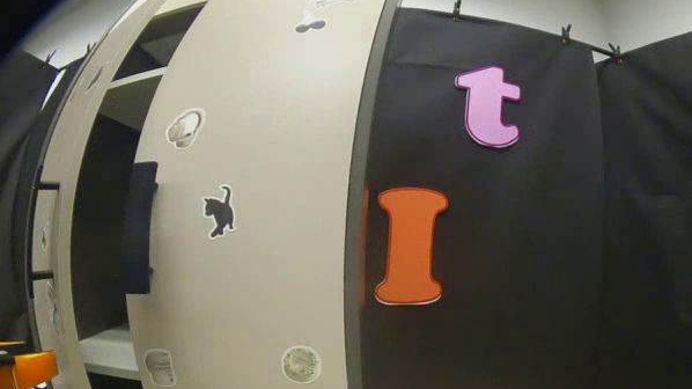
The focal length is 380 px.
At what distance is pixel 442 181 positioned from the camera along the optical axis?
0.886 m

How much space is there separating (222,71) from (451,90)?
685 mm

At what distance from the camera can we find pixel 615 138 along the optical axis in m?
0.911

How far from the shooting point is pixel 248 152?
40.4 centimetres

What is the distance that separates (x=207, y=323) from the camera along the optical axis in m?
0.368

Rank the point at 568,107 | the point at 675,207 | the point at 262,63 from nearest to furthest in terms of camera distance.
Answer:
the point at 262,63, the point at 675,207, the point at 568,107

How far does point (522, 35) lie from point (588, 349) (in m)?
1.127

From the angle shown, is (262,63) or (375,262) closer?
(262,63)

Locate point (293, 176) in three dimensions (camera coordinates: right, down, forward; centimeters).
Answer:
(-5.8, -2.4, 40.2)

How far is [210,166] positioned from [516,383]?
912mm

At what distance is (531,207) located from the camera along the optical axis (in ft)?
2.842

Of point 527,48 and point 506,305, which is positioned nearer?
point 506,305

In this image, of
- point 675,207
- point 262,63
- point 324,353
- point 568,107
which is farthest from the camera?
point 568,107

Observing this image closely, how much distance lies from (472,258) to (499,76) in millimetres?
594

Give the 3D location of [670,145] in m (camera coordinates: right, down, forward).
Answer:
(0.853, -0.234, 0.734)

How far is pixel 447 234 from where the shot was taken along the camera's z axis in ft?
2.812

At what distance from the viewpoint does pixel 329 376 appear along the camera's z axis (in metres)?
0.363

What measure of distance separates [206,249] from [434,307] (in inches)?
24.43

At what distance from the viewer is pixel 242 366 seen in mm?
361

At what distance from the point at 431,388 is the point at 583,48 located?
130.4 centimetres

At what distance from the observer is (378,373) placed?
2.592 feet

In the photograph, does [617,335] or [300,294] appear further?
[617,335]

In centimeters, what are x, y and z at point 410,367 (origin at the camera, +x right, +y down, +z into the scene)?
(13.9, 47.1, 79.1)
